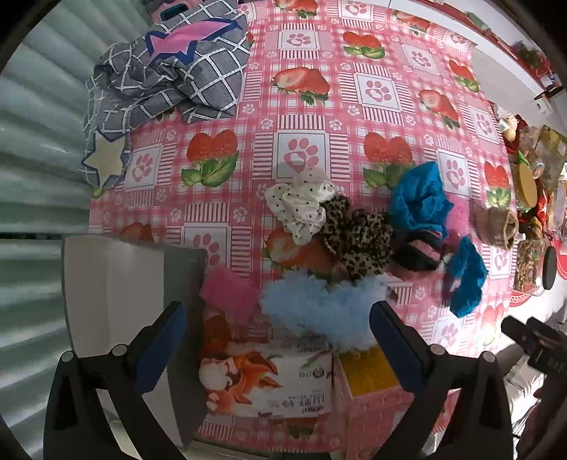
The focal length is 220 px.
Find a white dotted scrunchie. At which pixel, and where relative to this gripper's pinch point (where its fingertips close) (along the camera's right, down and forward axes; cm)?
(301,204), offset (2.2, -6.9, 7.3)

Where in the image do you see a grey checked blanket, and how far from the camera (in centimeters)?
(166, 77), 21.8 centimeters

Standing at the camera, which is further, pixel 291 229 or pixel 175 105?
pixel 175 105

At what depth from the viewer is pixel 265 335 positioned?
26.0 cm

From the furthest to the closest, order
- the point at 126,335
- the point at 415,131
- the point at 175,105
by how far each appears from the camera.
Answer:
1. the point at 175,105
2. the point at 415,131
3. the point at 126,335

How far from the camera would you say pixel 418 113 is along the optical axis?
0.804 feet

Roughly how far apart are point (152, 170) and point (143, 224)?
83 mm

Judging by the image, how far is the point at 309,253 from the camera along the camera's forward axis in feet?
0.84

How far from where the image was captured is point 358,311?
0.17 metres

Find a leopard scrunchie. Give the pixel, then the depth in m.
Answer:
(357, 241), 0.216 m

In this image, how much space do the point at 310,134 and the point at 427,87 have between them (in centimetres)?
25.6

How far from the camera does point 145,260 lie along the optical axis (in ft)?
0.58

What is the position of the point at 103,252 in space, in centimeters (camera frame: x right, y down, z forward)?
(-19.3, 1.2, 18.4)

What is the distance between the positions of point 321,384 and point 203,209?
25.3cm

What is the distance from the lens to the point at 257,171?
0.26 m

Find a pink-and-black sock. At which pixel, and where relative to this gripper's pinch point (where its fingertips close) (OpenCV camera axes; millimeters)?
(421, 250), offset (151, -25, 64)

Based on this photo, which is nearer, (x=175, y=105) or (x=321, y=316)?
(x=321, y=316)

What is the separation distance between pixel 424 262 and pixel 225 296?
9.12 inches

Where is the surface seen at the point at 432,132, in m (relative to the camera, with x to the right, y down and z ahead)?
(0.237, -0.168, 0.243)

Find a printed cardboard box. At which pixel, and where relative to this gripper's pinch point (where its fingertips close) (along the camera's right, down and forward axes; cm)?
(269, 378), offset (-0.9, 10.8, 6.4)

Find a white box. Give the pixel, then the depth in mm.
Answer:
(117, 282), 180 mm

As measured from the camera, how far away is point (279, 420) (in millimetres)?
252

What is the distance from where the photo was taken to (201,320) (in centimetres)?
25.9
